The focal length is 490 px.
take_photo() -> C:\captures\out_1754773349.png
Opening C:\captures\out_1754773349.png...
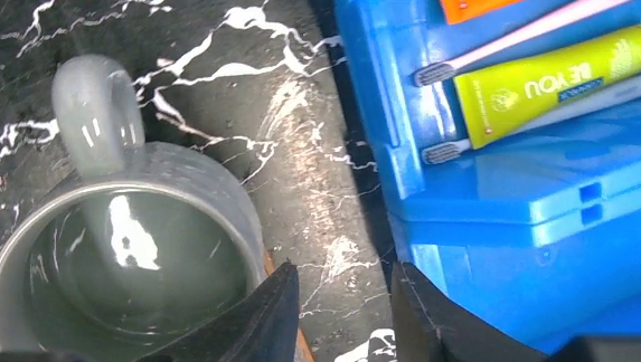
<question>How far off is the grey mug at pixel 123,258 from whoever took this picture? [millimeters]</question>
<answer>The distance between the camera and the grey mug at pixel 123,258 comes out to 247 millimeters.</answer>
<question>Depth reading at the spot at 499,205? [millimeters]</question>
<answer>The image puts the spot at 499,205 at a depth of 207 millimeters.</answer>
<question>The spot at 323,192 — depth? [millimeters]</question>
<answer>The camera is separated from the spot at 323,192 by 294 millimeters.</answer>
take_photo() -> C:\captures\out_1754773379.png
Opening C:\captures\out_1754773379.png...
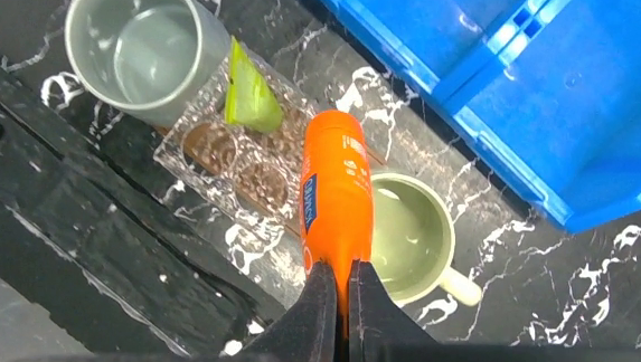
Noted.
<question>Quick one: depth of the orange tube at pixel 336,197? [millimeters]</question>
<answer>The camera is separated from the orange tube at pixel 336,197 by 169 millimeters.</answer>
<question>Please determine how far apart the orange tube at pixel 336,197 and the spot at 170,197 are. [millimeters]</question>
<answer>A string stretched from the orange tube at pixel 336,197 to the spot at 170,197 would measure 310 millimeters.</answer>
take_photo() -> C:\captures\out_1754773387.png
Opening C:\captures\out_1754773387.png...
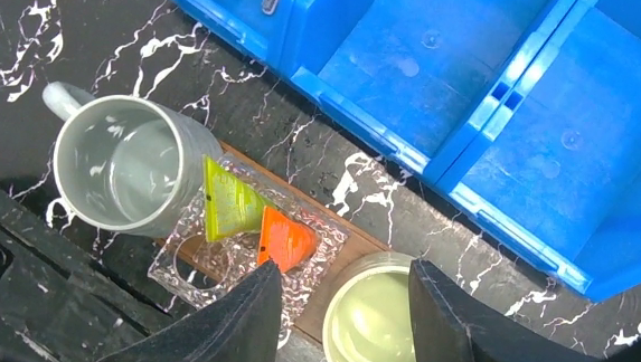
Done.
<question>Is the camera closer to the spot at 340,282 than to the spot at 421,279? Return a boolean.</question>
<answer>False</answer>
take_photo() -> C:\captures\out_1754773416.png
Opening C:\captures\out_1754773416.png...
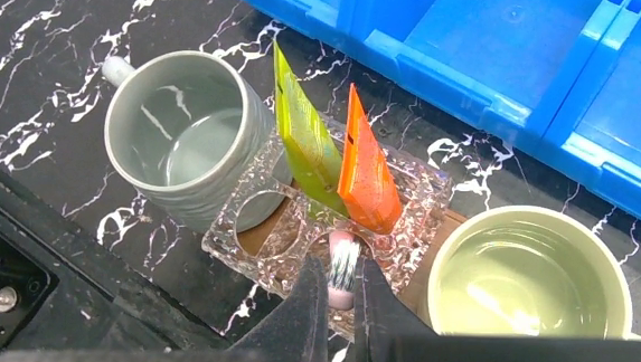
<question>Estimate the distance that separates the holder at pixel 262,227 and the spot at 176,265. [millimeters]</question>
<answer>The Euclidean distance from the holder at pixel 262,227 to the spot at 176,265 measures 145 millimeters.</answer>
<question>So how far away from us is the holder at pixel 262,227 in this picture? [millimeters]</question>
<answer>The distance from the camera to the holder at pixel 262,227 is 266 millimeters.</answer>
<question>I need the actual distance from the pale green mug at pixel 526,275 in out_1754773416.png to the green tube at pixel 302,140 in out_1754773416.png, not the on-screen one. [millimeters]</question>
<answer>The green tube at pixel 302,140 in out_1754773416.png lies at a distance from the pale green mug at pixel 526,275 in out_1754773416.png of about 169 millimeters.</answer>
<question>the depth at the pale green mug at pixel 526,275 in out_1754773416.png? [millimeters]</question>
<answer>Relative to the camera, the pale green mug at pixel 526,275 in out_1754773416.png sits at a depth of 288 millimeters.</answer>
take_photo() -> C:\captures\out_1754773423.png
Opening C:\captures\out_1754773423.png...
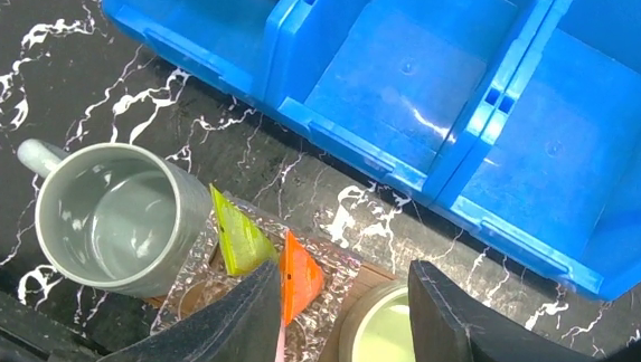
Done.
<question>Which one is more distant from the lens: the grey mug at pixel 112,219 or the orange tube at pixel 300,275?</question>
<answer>Ranking the grey mug at pixel 112,219 and the orange tube at pixel 300,275 by depth, the farther comes out as the grey mug.</answer>
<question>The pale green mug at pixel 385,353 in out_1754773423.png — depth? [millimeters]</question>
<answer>The distance between the camera and the pale green mug at pixel 385,353 in out_1754773423.png comes out to 317 millimeters.</answer>
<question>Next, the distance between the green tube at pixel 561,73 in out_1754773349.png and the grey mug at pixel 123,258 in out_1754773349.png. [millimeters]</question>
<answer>In the real scene, the green tube at pixel 561,73 in out_1754773349.png and the grey mug at pixel 123,258 in out_1754773349.png are separated by 267 millimeters, point to point.</answer>
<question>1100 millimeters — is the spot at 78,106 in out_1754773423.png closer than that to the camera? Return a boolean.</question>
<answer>True</answer>
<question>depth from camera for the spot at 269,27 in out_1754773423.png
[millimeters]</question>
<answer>The distance between the camera and the spot at 269,27 in out_1754773423.png comes out to 339 millimeters.</answer>
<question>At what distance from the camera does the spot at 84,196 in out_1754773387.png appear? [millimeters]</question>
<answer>The depth at the spot at 84,196 in out_1754773387.png is 350 millimeters.</answer>
